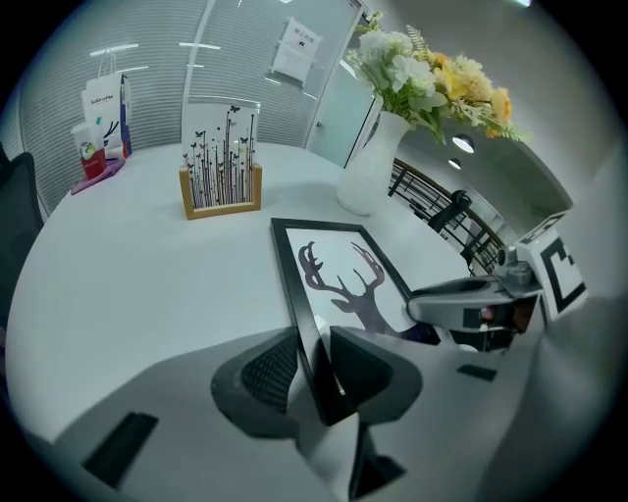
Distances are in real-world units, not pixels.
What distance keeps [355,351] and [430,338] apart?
0.126 meters

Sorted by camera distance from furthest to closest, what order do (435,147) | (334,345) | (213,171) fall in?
(435,147) > (213,171) > (334,345)

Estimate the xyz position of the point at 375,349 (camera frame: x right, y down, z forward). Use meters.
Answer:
(0.033, 0.051, 0.067)

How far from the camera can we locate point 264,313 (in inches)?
4.45

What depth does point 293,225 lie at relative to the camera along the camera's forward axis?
0.190m

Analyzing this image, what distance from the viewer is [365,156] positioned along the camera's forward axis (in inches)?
9.30

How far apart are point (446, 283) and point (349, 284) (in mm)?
136

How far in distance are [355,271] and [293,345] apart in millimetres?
105

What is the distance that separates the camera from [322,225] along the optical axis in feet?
0.679

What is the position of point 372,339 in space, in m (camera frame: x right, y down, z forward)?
(0.036, 0.053, 0.079)

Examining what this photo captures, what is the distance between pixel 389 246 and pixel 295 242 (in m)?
0.180

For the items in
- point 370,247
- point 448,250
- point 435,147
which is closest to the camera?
point 370,247

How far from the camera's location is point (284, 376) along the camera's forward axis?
0.282ft

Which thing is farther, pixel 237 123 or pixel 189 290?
pixel 237 123

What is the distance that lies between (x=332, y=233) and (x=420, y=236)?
0.310 meters

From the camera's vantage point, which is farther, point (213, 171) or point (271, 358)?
point (213, 171)

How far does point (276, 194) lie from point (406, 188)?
4078 mm

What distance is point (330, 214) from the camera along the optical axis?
0.266m

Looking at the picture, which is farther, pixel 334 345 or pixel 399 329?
pixel 399 329

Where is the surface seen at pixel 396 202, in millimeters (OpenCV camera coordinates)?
(343, -207, 545)

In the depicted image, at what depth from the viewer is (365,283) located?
15.9 cm

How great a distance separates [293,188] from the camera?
0.302 meters

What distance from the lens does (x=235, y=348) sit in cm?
7.0
